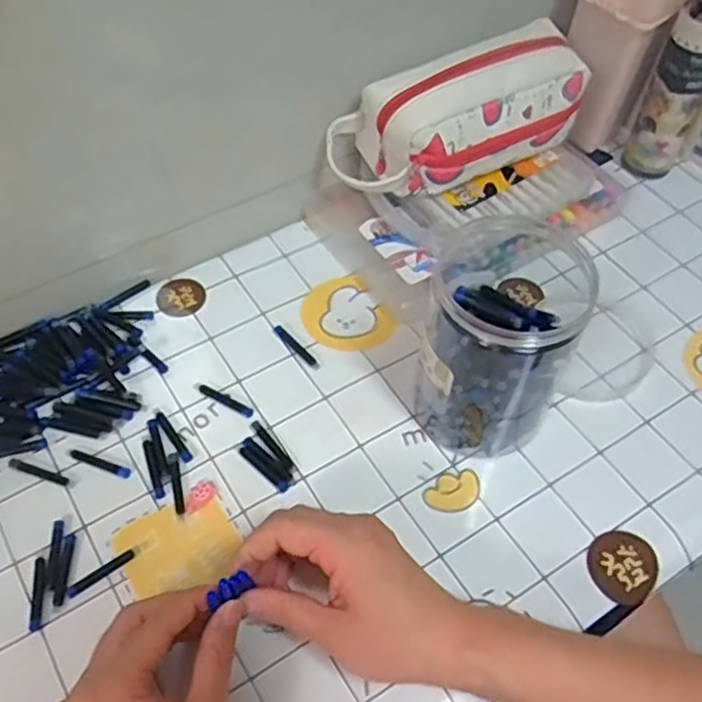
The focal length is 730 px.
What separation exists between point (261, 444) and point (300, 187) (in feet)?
0.810

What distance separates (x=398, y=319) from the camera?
609mm

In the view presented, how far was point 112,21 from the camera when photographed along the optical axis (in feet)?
1.684

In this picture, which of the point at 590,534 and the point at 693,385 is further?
the point at 693,385

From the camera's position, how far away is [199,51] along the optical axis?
551 mm

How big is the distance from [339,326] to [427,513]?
0.178 meters

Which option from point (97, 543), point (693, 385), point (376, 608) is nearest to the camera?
point (376, 608)

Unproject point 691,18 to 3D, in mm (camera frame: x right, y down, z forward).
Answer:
(281, -274, 609)

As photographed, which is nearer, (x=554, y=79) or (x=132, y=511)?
(x=132, y=511)

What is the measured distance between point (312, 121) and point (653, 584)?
17.35 inches

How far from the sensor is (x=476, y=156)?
23.56 inches

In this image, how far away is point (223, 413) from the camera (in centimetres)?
55.3

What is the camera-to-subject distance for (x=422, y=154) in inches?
22.88

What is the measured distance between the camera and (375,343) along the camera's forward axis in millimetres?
597

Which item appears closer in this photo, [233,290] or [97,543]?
[97,543]

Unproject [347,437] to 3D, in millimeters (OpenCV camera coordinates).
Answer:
(-3, 65, 544)

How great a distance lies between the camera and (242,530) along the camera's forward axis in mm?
498

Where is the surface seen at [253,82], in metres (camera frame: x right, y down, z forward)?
(-0.078, -0.214, 0.581)

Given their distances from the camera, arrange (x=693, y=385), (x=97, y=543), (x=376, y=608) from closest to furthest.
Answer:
1. (x=376, y=608)
2. (x=97, y=543)
3. (x=693, y=385)

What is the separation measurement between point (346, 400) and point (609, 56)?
40.5 cm

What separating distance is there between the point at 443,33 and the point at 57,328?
398mm

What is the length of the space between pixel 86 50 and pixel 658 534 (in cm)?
53.6

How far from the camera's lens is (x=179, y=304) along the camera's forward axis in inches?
24.27
